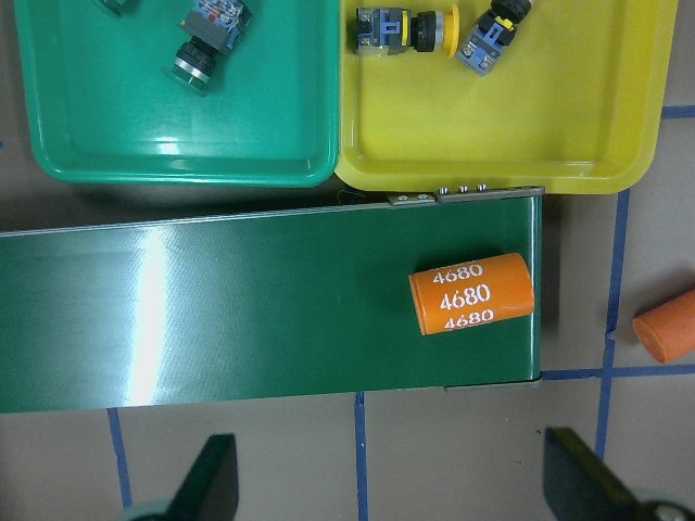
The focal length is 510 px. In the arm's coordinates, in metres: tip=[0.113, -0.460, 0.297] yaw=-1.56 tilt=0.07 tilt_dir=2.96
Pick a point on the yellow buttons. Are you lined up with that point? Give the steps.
Yellow buttons: pixel (406, 29)
Where the gripper would land: (370, 279)
Error right in the picture ≈ 0.029 m
Error up in the picture ≈ 0.185 m
Picture right, in the arm's axes = (cos(yaw), sin(yaw)) = (cos(-1.56), sin(-1.56)) = (0.011, -1.000)
Picture up, in the arm's axes = (-sin(yaw), cos(yaw)) = (1.000, 0.011)
Move = error right * picture right + error up * picture up = 0.029 * (0.011, -1.000) + 0.185 * (1.000, 0.011) = (0.185, -0.027) m
New position = tip + move = (0.113, -0.460) + (0.185, -0.027) = (0.298, -0.487) m
Distance to move = sqrt(0.185^2 + (-0.027)^2) = 0.187 m
Lined up (within 0.02 m)? 0.187 >= 0.02, so no
